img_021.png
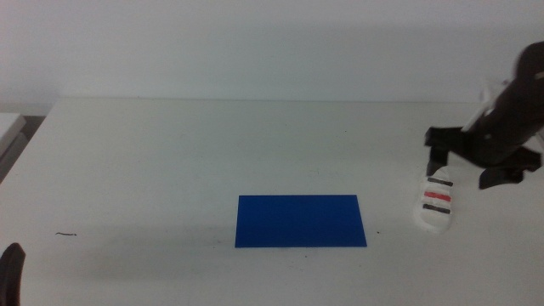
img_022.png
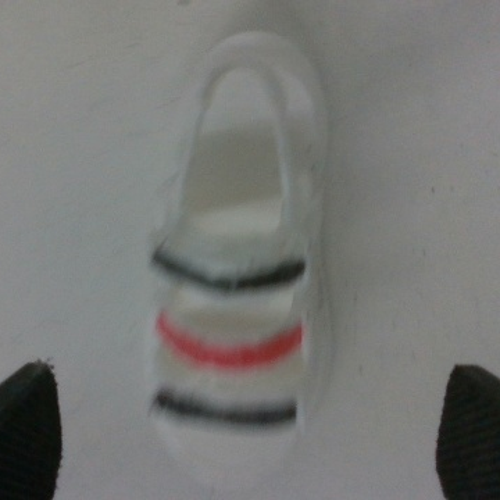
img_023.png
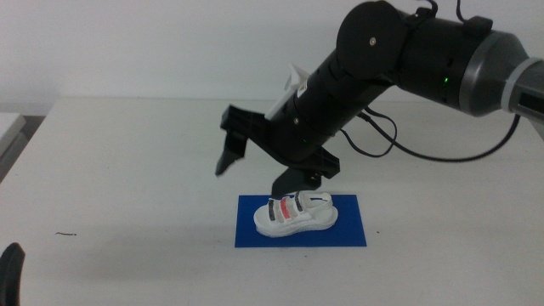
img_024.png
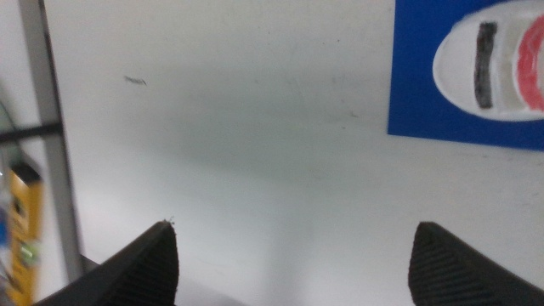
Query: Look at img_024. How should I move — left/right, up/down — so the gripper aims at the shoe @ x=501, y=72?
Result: The offset is 4.3 inches right and 1.7 inches up.
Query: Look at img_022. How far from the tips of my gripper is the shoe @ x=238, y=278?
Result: My estimate: 2.6 inches.
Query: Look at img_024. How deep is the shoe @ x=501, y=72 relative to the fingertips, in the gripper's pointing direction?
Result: The shoe @ x=501, y=72: 3.9 inches.
